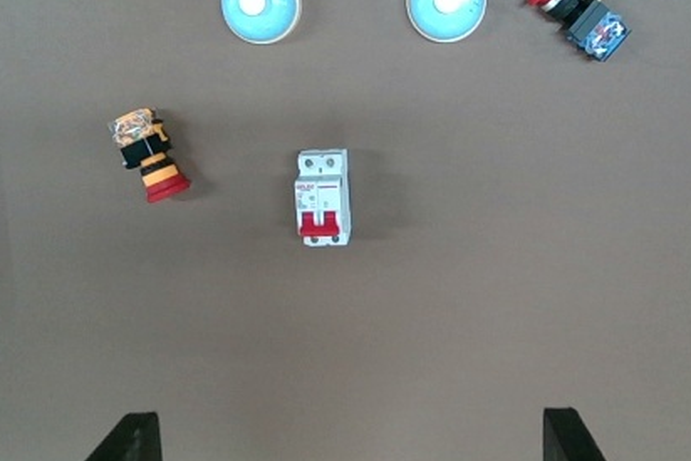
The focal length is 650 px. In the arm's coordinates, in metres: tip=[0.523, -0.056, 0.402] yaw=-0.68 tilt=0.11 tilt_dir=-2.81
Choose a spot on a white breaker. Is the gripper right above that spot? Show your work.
White breaker: at (321, 186)
Where the gripper would land: (405, 156)
Error right in the picture ≈ -0.063 m
Error up in the picture ≈ -0.013 m
Picture right, in the arm's axes = (cos(yaw), sin(yaw)) = (cos(-0.68), sin(-0.68)) = (0.778, -0.629)
Picture up, in the arm's axes = (-sin(yaw), cos(yaw)) = (0.629, 0.778)
Move = error right · picture right + error up · picture up = -0.063 · (0.778, -0.629) + (-0.013) · (0.629, 0.778) = (-0.057, 0.030) m
New position = tip + move = (0.523, -0.056) + (-0.057, 0.030) = (0.466, -0.026) m
Distance to move = √((-0.057)² + 0.030²) = 0.064 m
Lined up (within 0.02 m)? 0.064 ≥ 0.02, so no
